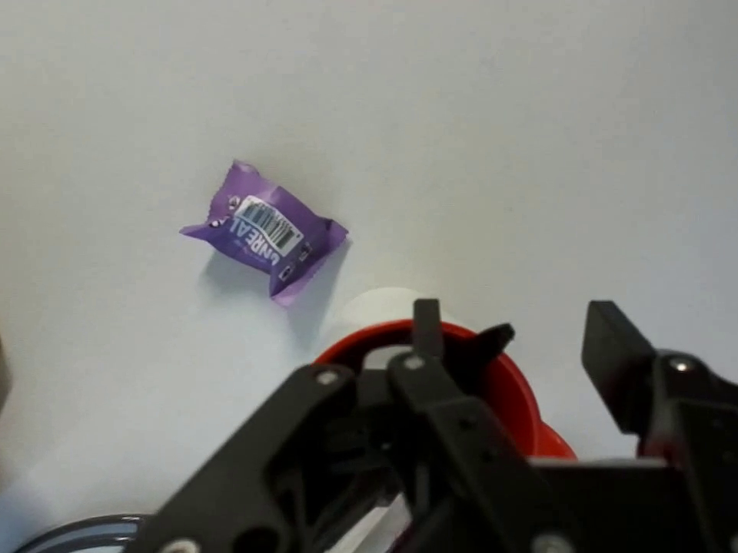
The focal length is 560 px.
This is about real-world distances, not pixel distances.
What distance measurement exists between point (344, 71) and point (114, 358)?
0.18 m

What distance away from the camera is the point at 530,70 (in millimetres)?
270

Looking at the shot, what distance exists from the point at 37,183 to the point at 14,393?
0.10 m

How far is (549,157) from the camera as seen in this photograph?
0.28 meters

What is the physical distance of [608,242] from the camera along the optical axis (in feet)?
0.93

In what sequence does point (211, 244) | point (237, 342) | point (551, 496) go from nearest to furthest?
1. point (551, 496)
2. point (211, 244)
3. point (237, 342)

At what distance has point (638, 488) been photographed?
88 millimetres

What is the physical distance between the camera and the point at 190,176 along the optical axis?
27.3 cm

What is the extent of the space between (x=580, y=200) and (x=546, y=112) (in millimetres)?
47

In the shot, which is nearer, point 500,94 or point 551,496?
point 551,496

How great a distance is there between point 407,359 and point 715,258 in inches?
9.38

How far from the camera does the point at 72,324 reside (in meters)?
0.28

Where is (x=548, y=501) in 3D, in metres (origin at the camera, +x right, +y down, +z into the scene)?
(0.024, 0.031, 0.075)

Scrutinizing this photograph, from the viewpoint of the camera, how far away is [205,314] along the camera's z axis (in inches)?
11.16

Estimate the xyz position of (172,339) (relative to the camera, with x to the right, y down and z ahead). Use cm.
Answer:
(-9.6, 3.1, 28.5)

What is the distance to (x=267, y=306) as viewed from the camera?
284 mm

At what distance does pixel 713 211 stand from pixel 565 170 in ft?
0.27

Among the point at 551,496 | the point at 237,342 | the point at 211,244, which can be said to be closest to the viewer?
the point at 551,496

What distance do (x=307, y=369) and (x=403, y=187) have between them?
0.17 metres

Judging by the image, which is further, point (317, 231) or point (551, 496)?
point (317, 231)

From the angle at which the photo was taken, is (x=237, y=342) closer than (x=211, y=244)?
No

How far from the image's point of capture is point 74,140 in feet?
0.89

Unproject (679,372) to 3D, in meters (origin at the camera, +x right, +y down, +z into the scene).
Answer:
(0.068, 0.021, 0.118)
